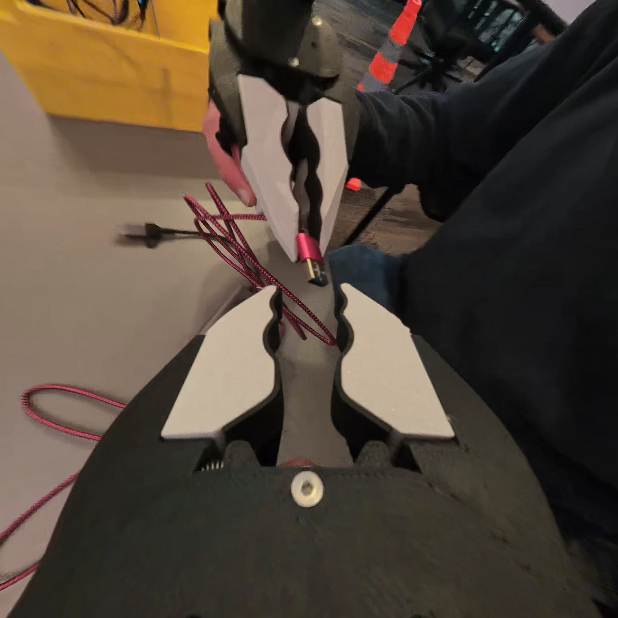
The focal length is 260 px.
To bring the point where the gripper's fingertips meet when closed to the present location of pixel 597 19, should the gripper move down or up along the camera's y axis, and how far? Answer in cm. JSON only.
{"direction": "up", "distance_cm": 25.6}

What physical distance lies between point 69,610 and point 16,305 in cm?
29.9

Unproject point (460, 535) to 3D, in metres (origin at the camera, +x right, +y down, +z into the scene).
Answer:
(0.025, 0.038, 0.043)

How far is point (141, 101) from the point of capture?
311 mm

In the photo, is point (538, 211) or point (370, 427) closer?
point (370, 427)

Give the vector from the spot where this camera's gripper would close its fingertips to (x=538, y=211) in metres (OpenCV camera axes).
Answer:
(0.207, -0.078, 0.091)

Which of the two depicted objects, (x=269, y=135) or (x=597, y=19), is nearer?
(x=269, y=135)

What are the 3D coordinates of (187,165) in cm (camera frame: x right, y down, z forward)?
(-16.0, -18.9, 34.2)

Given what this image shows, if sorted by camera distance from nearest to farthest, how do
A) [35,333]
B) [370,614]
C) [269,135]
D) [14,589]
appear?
1. [370,614]
2. [269,135]
3. [14,589]
4. [35,333]

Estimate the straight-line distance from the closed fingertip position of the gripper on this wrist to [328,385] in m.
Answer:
0.186

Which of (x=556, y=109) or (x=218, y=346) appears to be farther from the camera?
(x=556, y=109)

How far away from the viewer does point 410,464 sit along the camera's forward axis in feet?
0.191

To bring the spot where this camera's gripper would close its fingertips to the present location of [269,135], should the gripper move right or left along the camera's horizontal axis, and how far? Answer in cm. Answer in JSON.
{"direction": "left", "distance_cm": 2.1}

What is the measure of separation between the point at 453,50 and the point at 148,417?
2.841m

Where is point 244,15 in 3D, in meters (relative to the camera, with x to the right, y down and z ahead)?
(-0.035, -0.160, 0.142)

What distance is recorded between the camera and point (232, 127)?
0.446ft

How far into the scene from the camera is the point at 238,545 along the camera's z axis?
1.66 inches

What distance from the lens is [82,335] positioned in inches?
9.36

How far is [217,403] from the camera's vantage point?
0.226 feet

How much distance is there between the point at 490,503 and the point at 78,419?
28.7 cm

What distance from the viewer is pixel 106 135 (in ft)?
1.042

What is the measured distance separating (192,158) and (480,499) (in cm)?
42.7

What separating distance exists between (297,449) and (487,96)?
17.74 inches

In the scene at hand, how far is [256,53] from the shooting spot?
141 millimetres

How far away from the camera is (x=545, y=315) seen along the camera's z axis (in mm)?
221

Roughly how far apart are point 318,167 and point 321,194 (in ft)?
0.054

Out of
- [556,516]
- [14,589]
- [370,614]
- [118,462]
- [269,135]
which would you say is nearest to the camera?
[370,614]
